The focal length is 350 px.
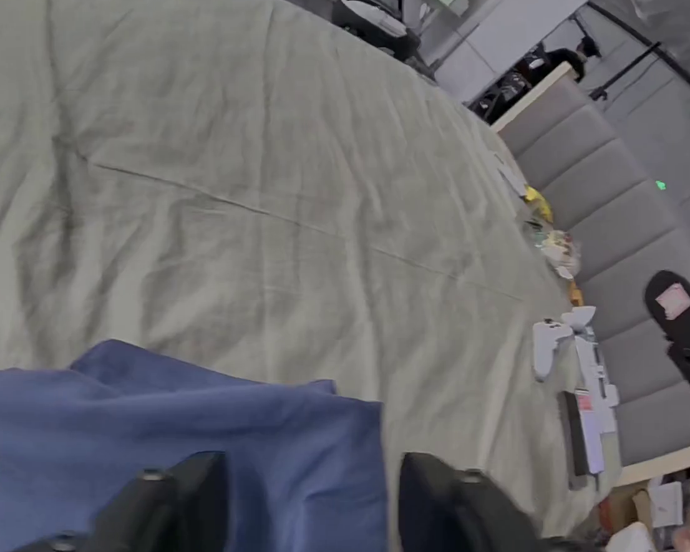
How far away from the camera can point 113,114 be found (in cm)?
25.4

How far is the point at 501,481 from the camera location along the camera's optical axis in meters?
0.317

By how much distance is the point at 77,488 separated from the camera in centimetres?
11.8

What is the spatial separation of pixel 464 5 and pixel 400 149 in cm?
353.0

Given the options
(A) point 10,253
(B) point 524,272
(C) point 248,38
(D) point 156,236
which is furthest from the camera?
(B) point 524,272

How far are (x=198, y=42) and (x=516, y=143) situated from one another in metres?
1.035

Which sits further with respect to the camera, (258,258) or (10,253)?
(258,258)

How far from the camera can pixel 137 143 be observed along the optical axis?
25.6 centimetres

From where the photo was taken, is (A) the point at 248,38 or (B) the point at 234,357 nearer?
(B) the point at 234,357

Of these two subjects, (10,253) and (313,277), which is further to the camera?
(313,277)

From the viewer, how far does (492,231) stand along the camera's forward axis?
2.014ft

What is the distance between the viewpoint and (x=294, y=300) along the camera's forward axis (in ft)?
0.903

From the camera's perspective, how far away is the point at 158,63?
0.326 meters

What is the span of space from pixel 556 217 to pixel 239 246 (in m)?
0.952

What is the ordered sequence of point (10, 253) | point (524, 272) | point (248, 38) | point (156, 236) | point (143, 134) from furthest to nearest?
1. point (524, 272)
2. point (248, 38)
3. point (143, 134)
4. point (156, 236)
5. point (10, 253)

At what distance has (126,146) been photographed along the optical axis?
0.248 metres

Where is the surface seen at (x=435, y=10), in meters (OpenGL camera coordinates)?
(1.056, 2.946, -3.192)

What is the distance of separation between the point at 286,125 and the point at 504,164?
0.774m

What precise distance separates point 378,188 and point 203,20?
390 mm

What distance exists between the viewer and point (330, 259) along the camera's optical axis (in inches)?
12.77

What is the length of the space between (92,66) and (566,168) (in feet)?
3.638

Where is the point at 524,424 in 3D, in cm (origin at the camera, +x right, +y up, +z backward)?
(23.4, -18.4, -39.3)

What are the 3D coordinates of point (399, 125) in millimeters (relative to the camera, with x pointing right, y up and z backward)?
(102, 275, -611)
